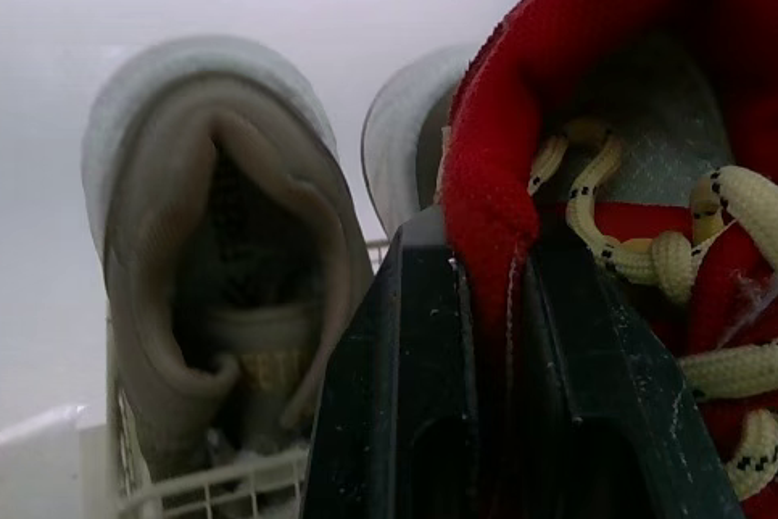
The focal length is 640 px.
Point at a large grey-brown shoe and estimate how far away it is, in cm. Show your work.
Position in the image: (247, 342)
Edges: (173, 43), (275, 448)
Size in pixels = sqrt((275 - 173)**2 + (448 - 43)**2) = 418 px
Physical size ~ 13.4 cm
Depth = focal length * physical size / size in pixels = 640 * 13.4 / 418 = 20.5 cm
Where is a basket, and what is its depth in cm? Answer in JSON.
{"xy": [237, 511], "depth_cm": 19.8}
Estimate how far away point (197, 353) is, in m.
0.203
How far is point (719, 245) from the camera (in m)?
0.077
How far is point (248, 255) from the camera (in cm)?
20.6
